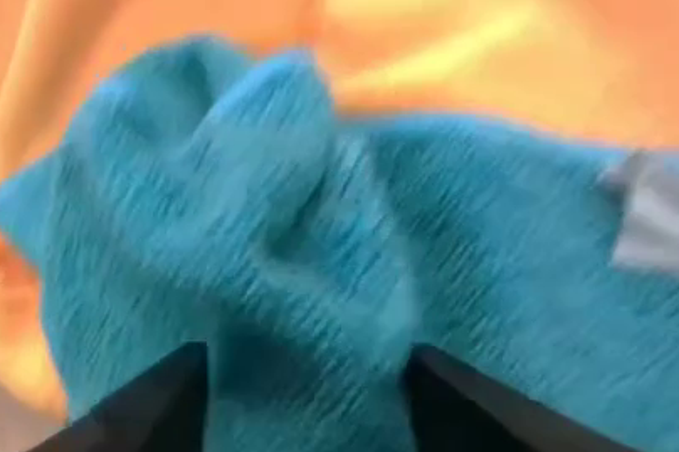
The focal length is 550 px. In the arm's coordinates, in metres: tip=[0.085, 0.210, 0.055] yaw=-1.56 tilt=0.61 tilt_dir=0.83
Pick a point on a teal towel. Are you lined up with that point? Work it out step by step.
Teal towel: pixel (310, 289)
Going straight down, the gripper lands at: (314, 372)
Gap right in the image ≈ -0.001 m
Gap up in the image ≈ 0.017 m
Image right, in the arm's axes = (cos(yaw), sin(yaw)) = (cos(-1.56), sin(-1.56)) = (0.011, -1.000)
Image up, in the arm's axes = (-sin(yaw), cos(yaw)) = (1.000, 0.011)
Move = gap right × image right + gap up × image up = -0.001 × (0.011, -1.000) + 0.017 × (1.000, 0.011) = (0.017, 0.001) m
Target = tip + move = (0.085, 0.210) + (0.017, 0.001) = (0.102, 0.211) m
Length of the move = √(0.017² + 0.001²) = 0.017 m
Lined up (within 0.02 m)? 0.017 < 0.02, so yes
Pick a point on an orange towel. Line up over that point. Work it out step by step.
Orange towel: pixel (429, 46)
Going straight down, the gripper lands at: (314, 372)
Gap right in the image ≈ 0.013 m
Gap up in the image ≈ 0.091 m
Image right, in the arm's axes = (cos(yaw), sin(yaw)) = (cos(-1.56), sin(-1.56)) = (0.011, -1.000)
Image up, in the arm's axes = (-sin(yaw), cos(yaw)) = (1.000, 0.011)
Move = gap right × image right + gap up × image up = 0.013 × (0.011, -1.000) + 0.091 × (1.000, 0.011) = (0.091, -0.012) m
Target = tip + move = (0.085, 0.210) + (0.091, -0.012) = (0.176, 0.198) m
Length of the move = √(0.091² + (-0.012)²) = 0.092 m
Lined up before the move (within 0.02 m)? 0.092 ≥ 0.02, so no
